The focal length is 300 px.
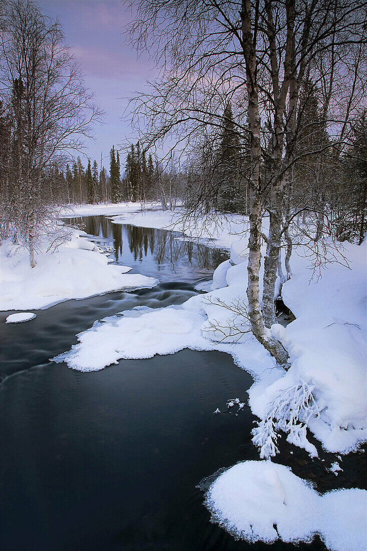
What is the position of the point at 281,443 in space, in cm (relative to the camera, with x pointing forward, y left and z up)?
(455, -148, -254)

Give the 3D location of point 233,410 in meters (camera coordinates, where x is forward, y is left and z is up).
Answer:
(5.37, -0.89, -2.41)

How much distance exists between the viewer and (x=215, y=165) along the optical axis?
505 centimetres

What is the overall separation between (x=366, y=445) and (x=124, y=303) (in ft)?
26.8

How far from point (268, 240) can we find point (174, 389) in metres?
3.45

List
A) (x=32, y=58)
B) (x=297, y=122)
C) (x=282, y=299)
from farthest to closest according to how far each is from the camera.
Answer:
(x=32, y=58) > (x=282, y=299) > (x=297, y=122)

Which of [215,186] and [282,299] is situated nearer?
[215,186]

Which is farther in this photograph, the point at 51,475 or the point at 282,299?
the point at 282,299

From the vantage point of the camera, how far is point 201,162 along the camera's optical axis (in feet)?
17.4

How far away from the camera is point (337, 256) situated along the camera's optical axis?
7953 mm

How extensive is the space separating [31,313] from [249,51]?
9062mm

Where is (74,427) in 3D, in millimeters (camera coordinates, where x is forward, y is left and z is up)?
(5023, 1813, -2527)

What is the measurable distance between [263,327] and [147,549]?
11.5 feet

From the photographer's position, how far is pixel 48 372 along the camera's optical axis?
659 cm

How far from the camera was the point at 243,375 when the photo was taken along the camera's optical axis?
6.51 m

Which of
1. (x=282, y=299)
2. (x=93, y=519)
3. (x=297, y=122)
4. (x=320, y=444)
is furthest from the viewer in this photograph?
(x=282, y=299)

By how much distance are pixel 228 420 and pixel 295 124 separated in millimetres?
5524

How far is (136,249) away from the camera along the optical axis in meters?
23.3

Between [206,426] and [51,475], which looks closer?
[51,475]

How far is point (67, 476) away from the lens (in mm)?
4125

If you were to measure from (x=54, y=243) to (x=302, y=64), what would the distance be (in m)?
11.7

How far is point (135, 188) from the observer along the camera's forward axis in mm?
63156

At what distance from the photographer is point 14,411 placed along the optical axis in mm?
5414
